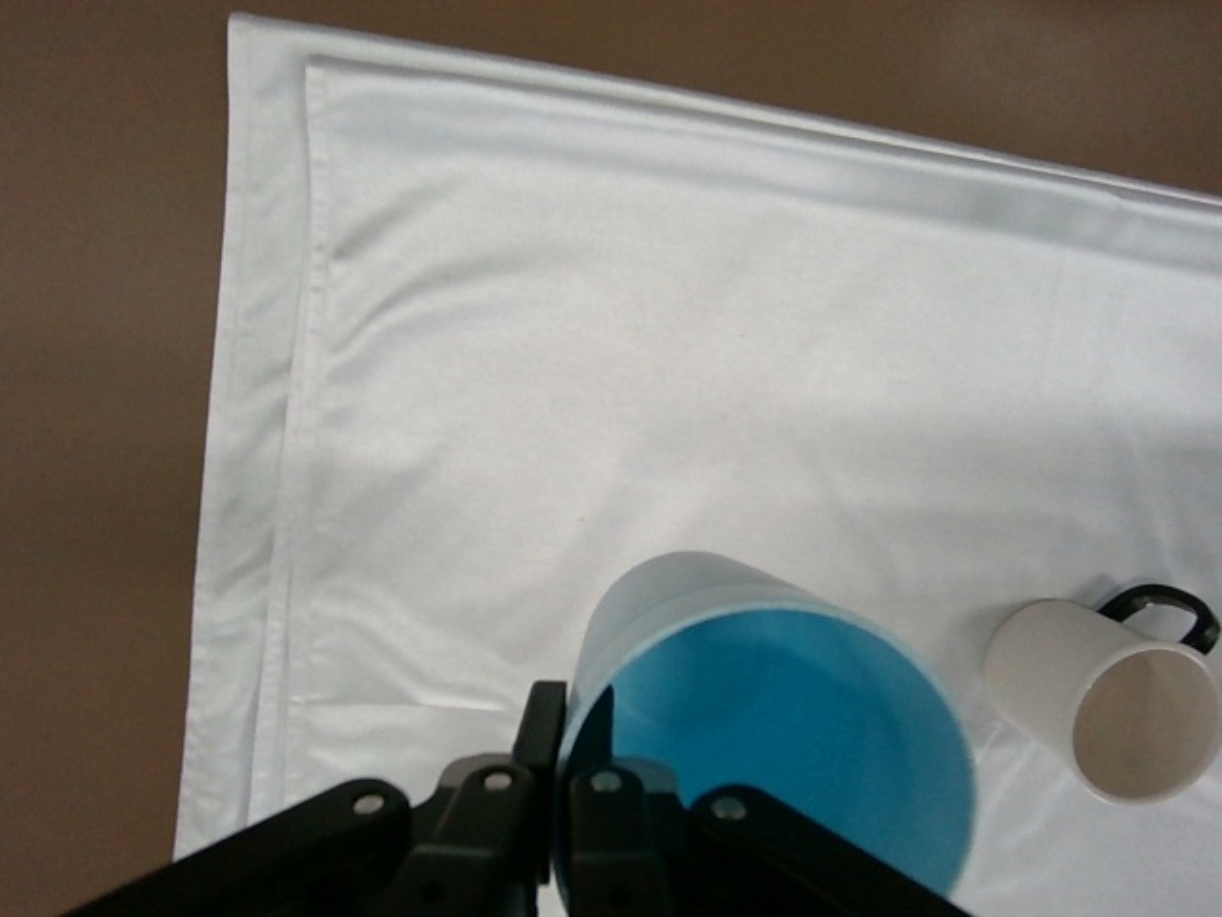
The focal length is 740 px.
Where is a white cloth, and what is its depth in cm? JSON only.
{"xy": [562, 325], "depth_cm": 41.8}
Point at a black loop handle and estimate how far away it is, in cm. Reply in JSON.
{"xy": [1152, 593], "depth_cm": 46.2}
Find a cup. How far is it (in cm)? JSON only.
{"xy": [1121, 702], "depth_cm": 43.3}
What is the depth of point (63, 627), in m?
0.416
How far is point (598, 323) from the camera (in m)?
0.419
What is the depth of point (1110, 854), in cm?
50.3
